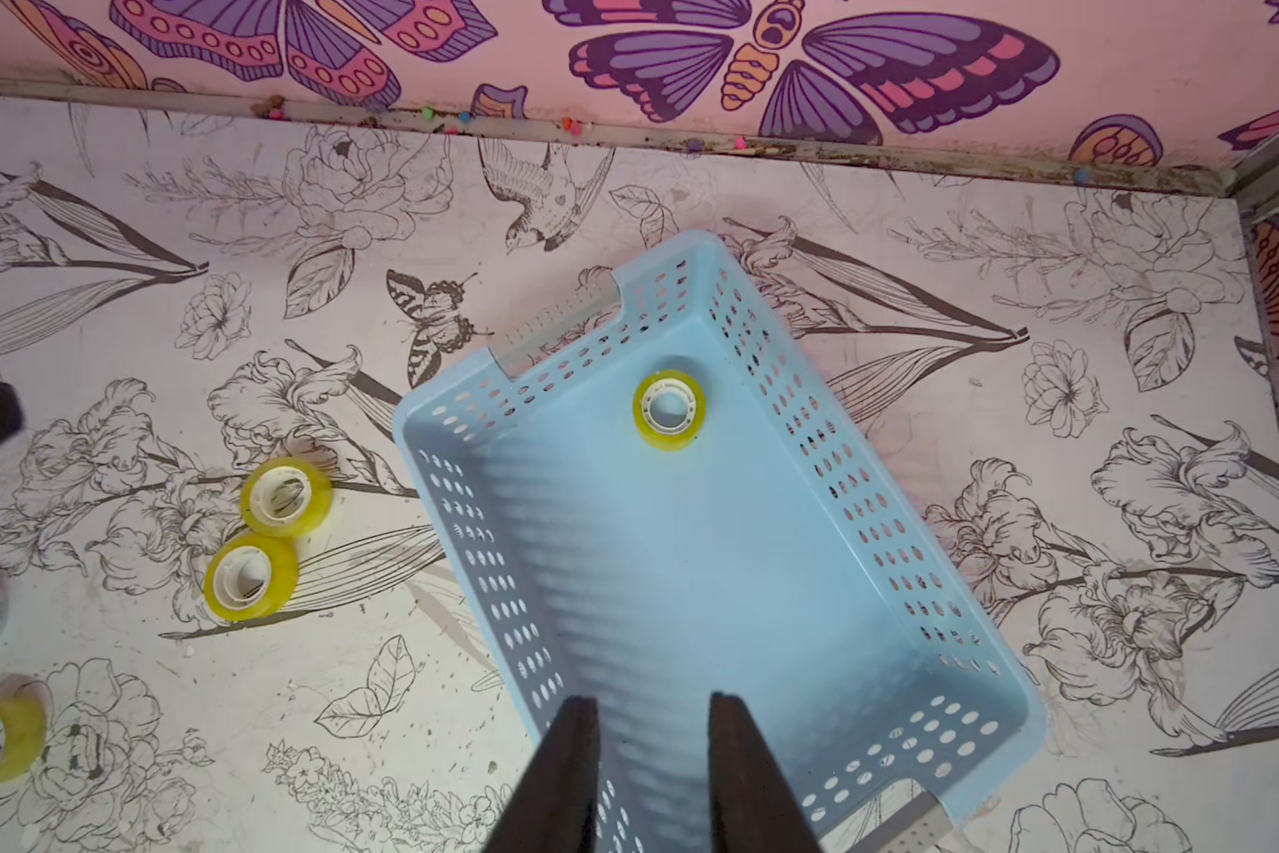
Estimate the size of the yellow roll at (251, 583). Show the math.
Physical span ≈ 4.9 cm
Edge pixels: (242, 536), (259, 617)
Span in the image = √((259 − 242)² + (617 − 536)²) = 83 px
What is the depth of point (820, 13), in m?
0.359
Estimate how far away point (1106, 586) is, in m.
0.340
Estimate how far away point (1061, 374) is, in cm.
37.5
